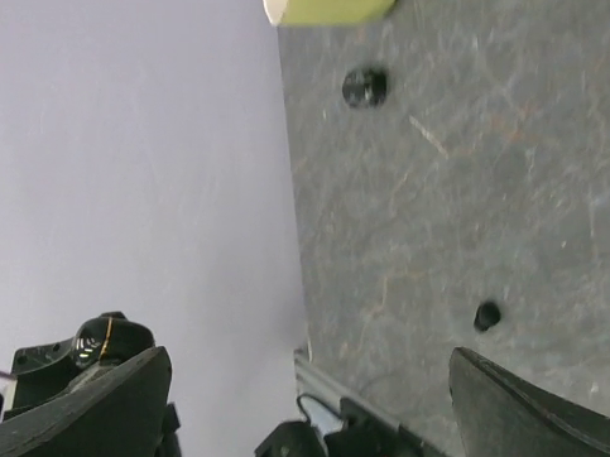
Prompt: What forward advance puts the fingertips level with the yellow mug?
Response: 37.1 centimetres

Prompt: Please say if the yellow mug is on the left or right of the tool.
Response: left

